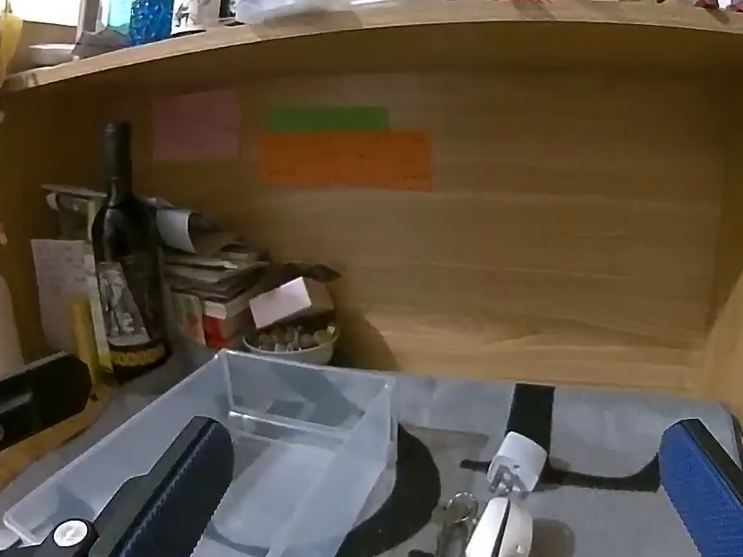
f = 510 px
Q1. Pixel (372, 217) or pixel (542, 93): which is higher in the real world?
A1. Pixel (542, 93)

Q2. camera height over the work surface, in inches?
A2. 10.0 inches

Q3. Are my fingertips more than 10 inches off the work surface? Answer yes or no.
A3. No

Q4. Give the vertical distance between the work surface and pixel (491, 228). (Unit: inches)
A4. 6.2 inches

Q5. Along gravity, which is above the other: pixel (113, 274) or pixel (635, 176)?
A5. Pixel (635, 176)

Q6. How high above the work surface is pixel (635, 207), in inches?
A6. 7.5 inches

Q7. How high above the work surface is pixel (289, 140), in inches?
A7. 10.0 inches

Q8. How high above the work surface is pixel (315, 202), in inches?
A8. 7.1 inches

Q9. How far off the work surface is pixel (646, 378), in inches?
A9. 0.0 inches

